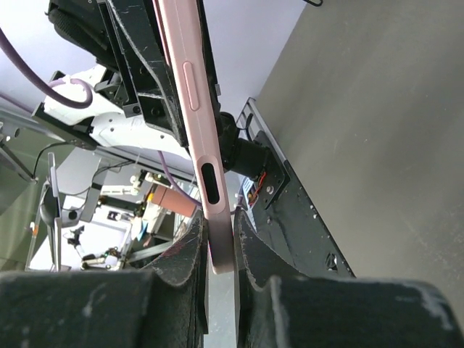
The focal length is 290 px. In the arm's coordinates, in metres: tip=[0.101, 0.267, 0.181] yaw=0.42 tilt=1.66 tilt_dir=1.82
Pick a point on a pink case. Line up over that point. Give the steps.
Pink case: pixel (177, 16)
Going straight down, the gripper lands at: (438, 291)
Gap right in the image ≈ 0.074 m (measured in the arm's xy plane; from this camera angle, the point appears left of the landing spot)
Gap up in the image ≈ 0.004 m
Image right, in the arm's axes = (cos(yaw), sin(yaw)) = (cos(0.42), sin(0.42)) = (0.913, 0.408)
Image up, in the arm's axes = (-sin(yaw), cos(yaw)) = (-0.408, 0.913)
Move = gap right · image right + gap up · image up = 0.074 · (0.913, 0.408) + 0.004 · (-0.408, 0.913) = (0.066, 0.034) m
Goal = tip + move = (0.101, 0.267) + (0.066, 0.034) = (0.167, 0.301) m
Length of the move = √(0.066² + 0.034²) = 0.074 m
Already lined up (within 0.02 m)? 0.074 ≥ 0.02, so no
